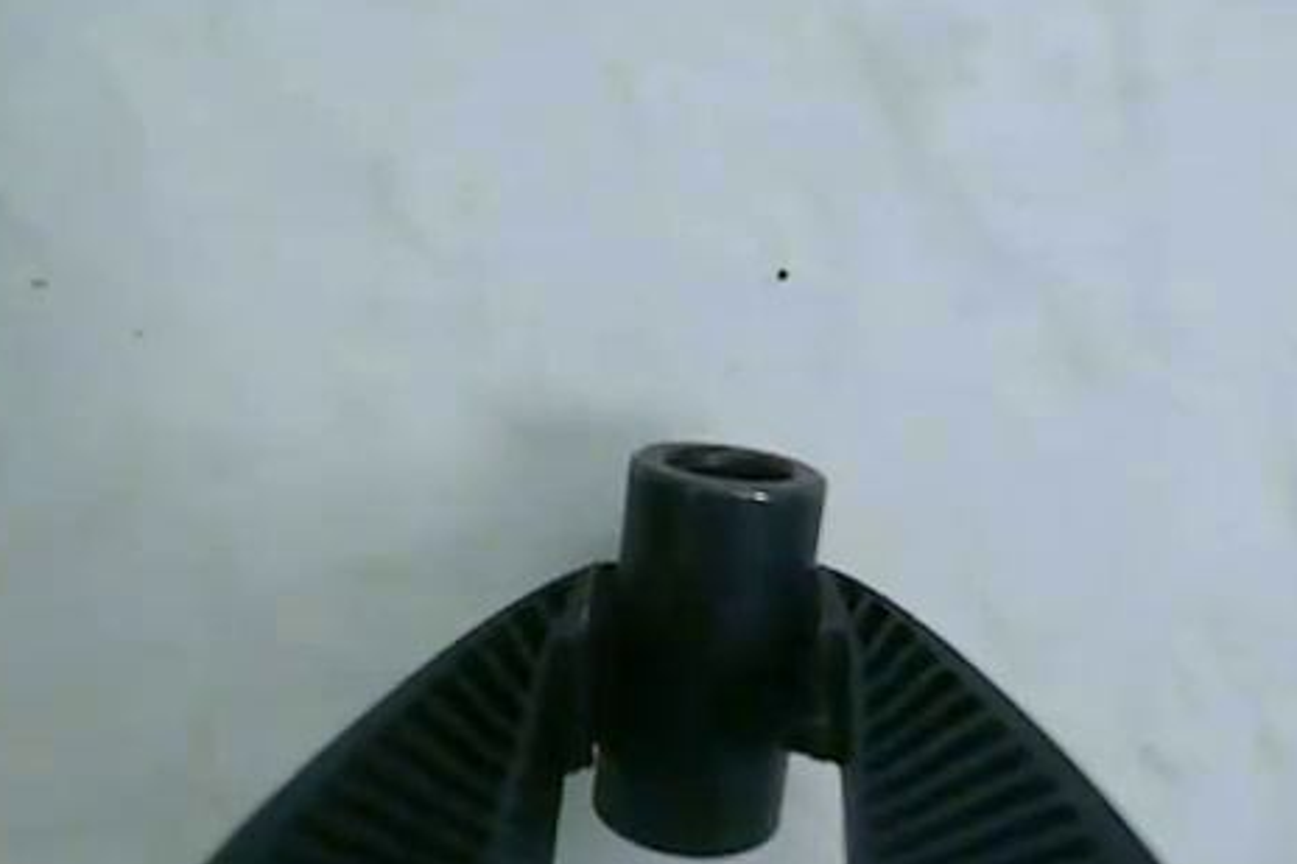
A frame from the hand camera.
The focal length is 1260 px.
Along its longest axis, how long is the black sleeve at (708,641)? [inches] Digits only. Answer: 1.5
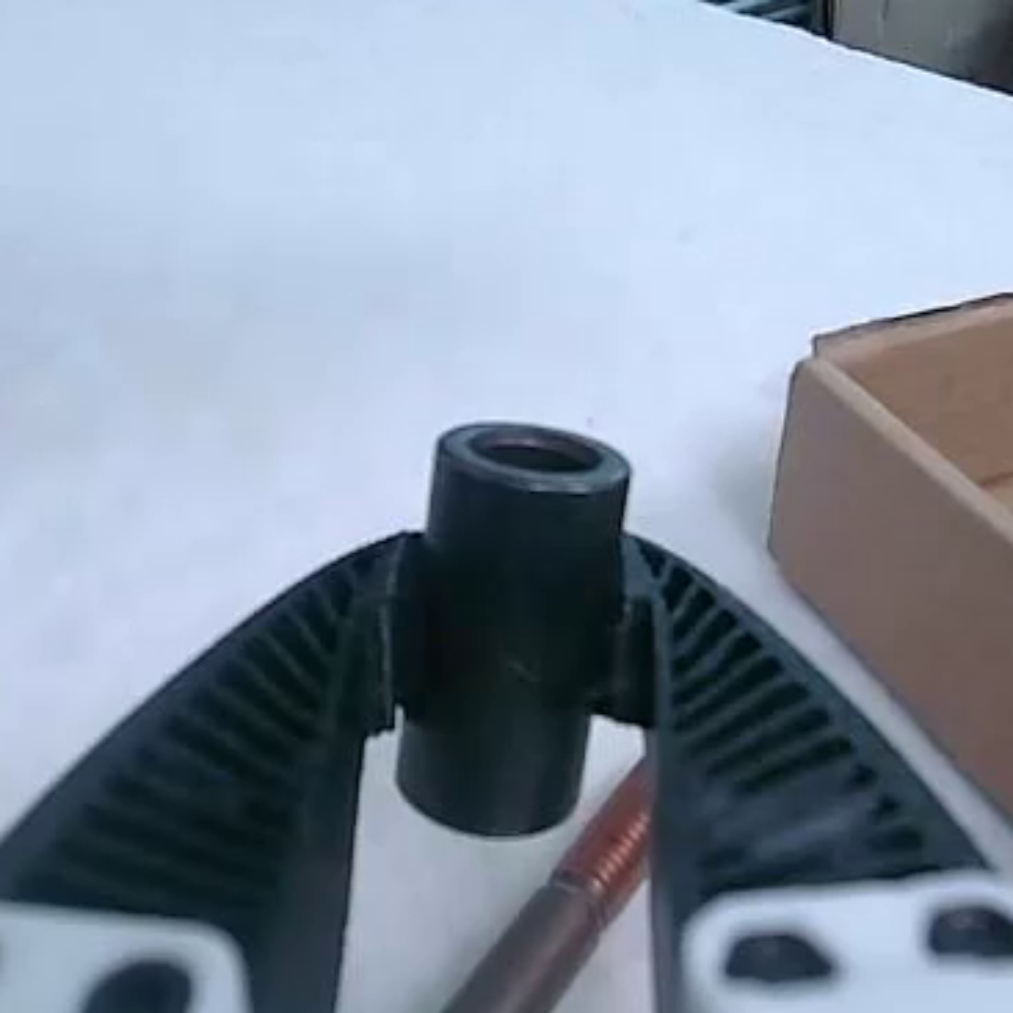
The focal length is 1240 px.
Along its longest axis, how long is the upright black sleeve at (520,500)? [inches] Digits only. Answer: 1.6
